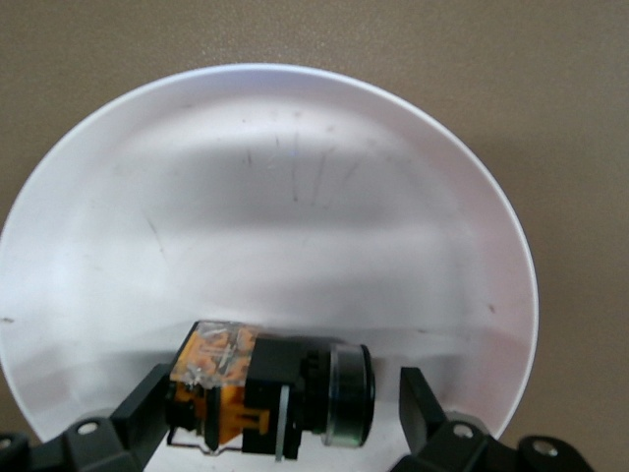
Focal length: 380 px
How far off is point (x=355, y=404) from point (x=151, y=158)? Answer in centimetres. Format: JSON
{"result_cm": 10.4}
distance point (x=154, y=24) and point (x=562, y=225)
Answer in centimetres. Format: JSON
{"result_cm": 15.8}
What distance is point (x=171, y=271) from the camera at? Answer in centimetres. Format: JSON
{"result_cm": 13.9}
Estimate depth: point (x=562, y=225). Answer in centimetres. Format: JSON
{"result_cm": 14.0}
